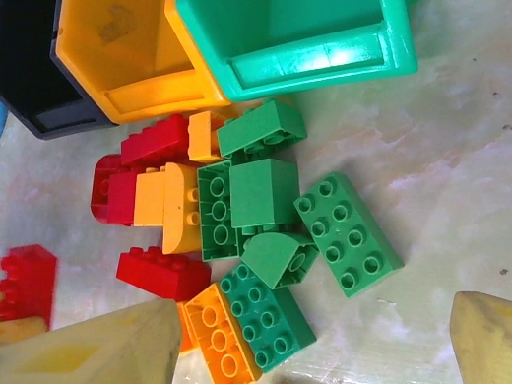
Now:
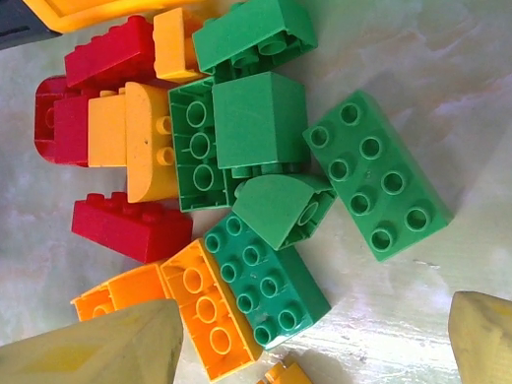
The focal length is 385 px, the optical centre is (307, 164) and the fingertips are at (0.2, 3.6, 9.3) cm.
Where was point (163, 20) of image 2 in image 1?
[196, 118]
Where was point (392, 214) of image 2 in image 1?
[355, 261]
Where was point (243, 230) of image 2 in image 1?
[249, 276]
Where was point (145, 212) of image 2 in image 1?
[175, 261]
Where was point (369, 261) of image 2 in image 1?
[344, 300]
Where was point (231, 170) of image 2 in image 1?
[242, 229]
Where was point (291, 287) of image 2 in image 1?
[284, 319]
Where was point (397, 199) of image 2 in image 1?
[358, 250]
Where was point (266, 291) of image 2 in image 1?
[265, 323]
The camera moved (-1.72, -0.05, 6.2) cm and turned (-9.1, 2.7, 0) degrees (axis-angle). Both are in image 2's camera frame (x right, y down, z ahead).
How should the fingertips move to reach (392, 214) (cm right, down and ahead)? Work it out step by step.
In image 1: (355, 261)
Lens distortion: small
Without the rotation = (355, 261) rotated by (9.1, -2.7, 0) degrees = (336, 198)
Disparity in x = 336 - 392 = -56 px
Pixels from centre = 336 - 307 = 29 px
Depth = (focal length * move right - pixels from centre * move ahead) / disparity = (385 * (-1.72) - 29 * 6.2) / (-56) = (-662.2 - 179.8) / (-56) = -842 / (-56) = 15.0 cm
Right of the camera = (x - centre x) * depth / focal length = (392 - 307) * 15.0 / 385 = 3.3 cm
Down from the camera = (y - centre y) * depth / focal length = (214 - 164) * 15.0 / 385 = 1.9 cm
Offset = (right, down, depth) - fingertips = (3.3, 1.9, 15.0) - (0.2, 3.6, 9.3) = (3.1, -1.7, 5.7) cm
Would the fingertips close on that exact spot? no
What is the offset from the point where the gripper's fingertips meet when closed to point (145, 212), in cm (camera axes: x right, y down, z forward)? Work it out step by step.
In image 1: (175, 261)
Lens distortion: small
Without the rotation = (175, 261) rotated by (9.1, -2.7, 0) degrees = (158, 199)
Disparity in x = 158 - 145 = 13 px
Pixels from centre = 158 - 307 = -149 px
Depth = (focal length * move right - pixels from centre * move ahead) / disparity = (385 * (-1.72) - (-149) * 6.2) / 13 = (-662.2 - (-923.8)) / 13 = 261.6 / 13 = 20.1 cm
Right of the camera = (x - centre x) * depth / focal length = (145 - 307) * 20.1 / 385 = -8.5 cm
Down from the camera = (y - centre y) * depth / focal length = (212 - 164) * 20.1 / 385 = 2.5 cm
Offset = (right, down, depth) - fingertips = (-8.5, 2.5, 20.1) - (0.2, 3.6, 9.3) = (-8.7, -1.1, 10.8) cm
Would the fingertips close on that exact spot? no
